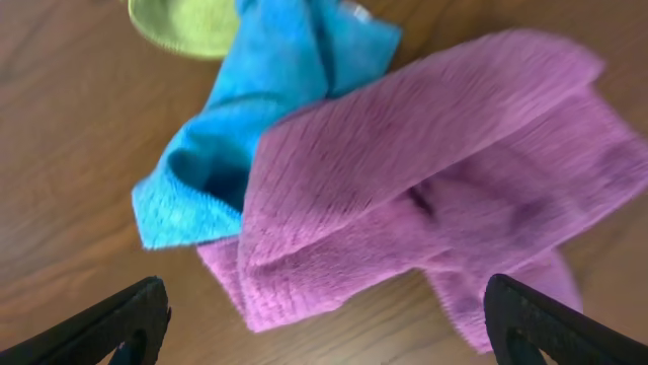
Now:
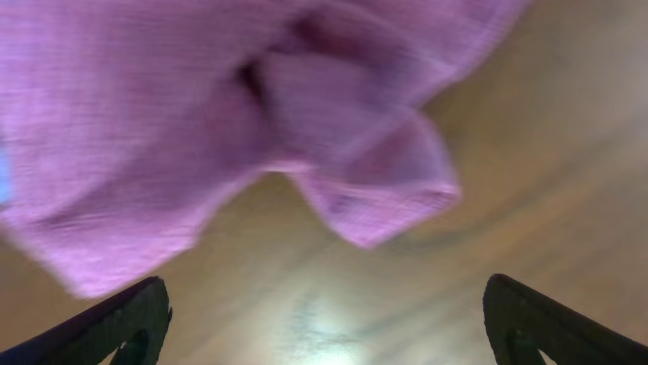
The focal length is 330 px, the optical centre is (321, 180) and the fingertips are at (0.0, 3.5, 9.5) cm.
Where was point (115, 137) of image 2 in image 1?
[322, 220]
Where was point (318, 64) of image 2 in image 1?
[473, 195]
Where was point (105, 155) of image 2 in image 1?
[313, 231]
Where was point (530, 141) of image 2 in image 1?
out of view
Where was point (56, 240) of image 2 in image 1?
[259, 283]
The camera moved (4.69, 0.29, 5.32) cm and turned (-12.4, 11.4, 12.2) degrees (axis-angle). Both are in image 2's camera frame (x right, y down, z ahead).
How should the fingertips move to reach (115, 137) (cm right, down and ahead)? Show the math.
Match in image 1: (322, 220)
Lens distortion: small
With the camera's turn undone = (322, 220) rotated by (12.4, -11.4, -12.2) degrees = (257, 155)
Parallax in x = 257 - 115 = 142 px
Pixels from centre = 257 - 321 = -64 px
Depth = (focal length · move right - pixels from centre · move ahead) / parallax = (330 · 4.69 - (-64) · 5.32) / 142 = (1547.7 - (-340.48)) / 142 = 1888.18 / 142 = 13.3 cm
Right of the camera = (x - centre x) · depth / focal length = (115 - 321) · 13.3 / 330 = -8.3 cm
Down from the camera = (y - centre y) · depth / focal length = (137 - 180) · 13.3 / 330 = -1.7 cm
From the fingertips = (right, down, depth) - fingertips = (-8.3, -1.7, 13.3) - (0.0, 3.5, 9.5) = (-8.3, -5.2, 3.8) cm
Would closing now pinch that exact spot? no
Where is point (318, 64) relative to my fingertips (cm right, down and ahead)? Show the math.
Match in image 1: (473, 195)
Lens distortion: small
With the camera's turn undone = (473, 195) rotated by (12.4, -11.4, -12.2) degrees = (394, 100)
Parallax in x = 394 - 318 = 76 px
Pixels from centre = 394 - 321 = 73 px
Depth = (focal length · move right - pixels from centre · move ahead) / parallax = (330 · 4.69 - 73 · 5.32) / 76 = (1547.7 - 388.36) / 76 = 1159.34 / 76 = 15.3 cm
Right of the camera = (x - centre x) · depth / focal length = (318 - 321) · 15.3 / 330 = -0.1 cm
Down from the camera = (y - centre y) · depth / focal length = (64 - 180) · 15.3 / 330 = -5.4 cm
From the fingertips = (right, down, depth) - fingertips = (-0.1, -5.4, 15.3) - (0.0, 3.5, 9.5) = (-0.1, -8.9, 5.8) cm
Would closing now pinch that exact spot? no
